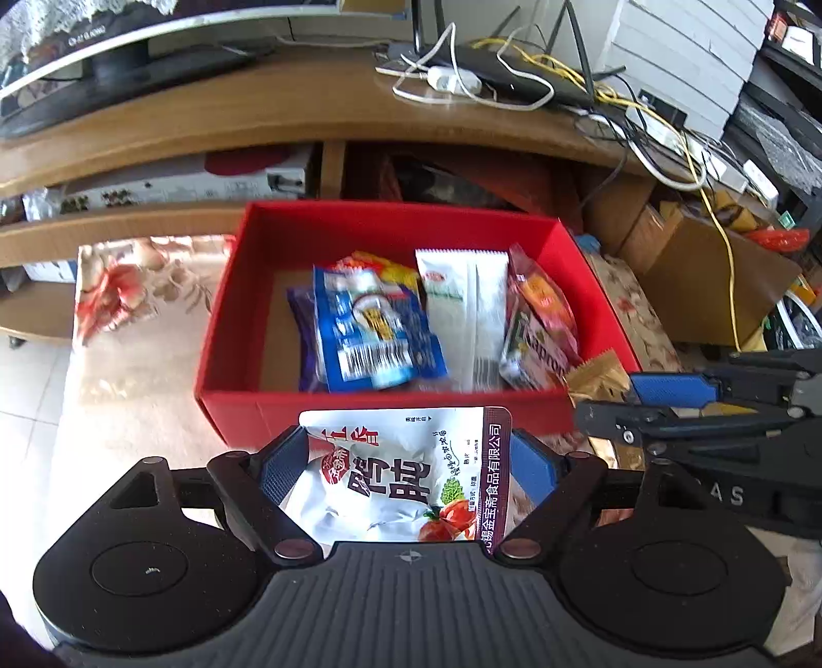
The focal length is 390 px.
Does the blue packet located at <378, 341> measure less than 3.8 cm from side to side? No.
Which is further off, the red box or the blue packet located at <378, 341>? The red box.
